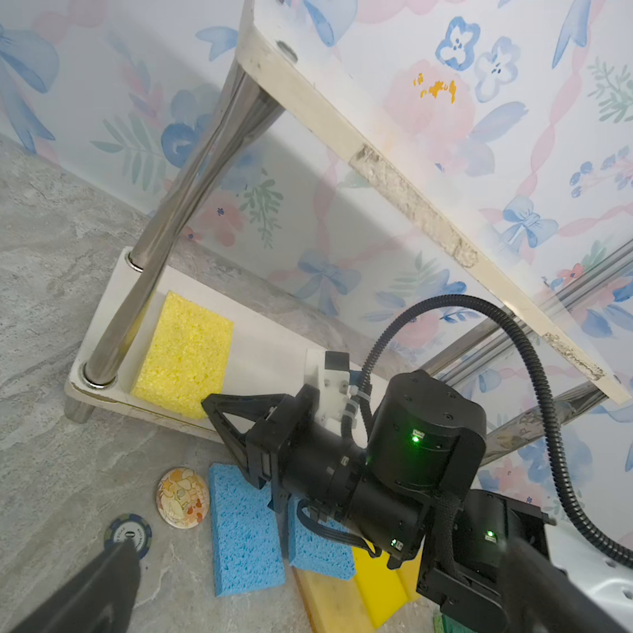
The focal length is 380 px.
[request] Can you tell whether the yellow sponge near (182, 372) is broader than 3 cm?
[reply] Yes.
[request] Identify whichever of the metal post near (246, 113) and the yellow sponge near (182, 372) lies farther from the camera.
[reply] yellow sponge
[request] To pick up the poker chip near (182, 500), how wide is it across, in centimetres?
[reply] 5.3
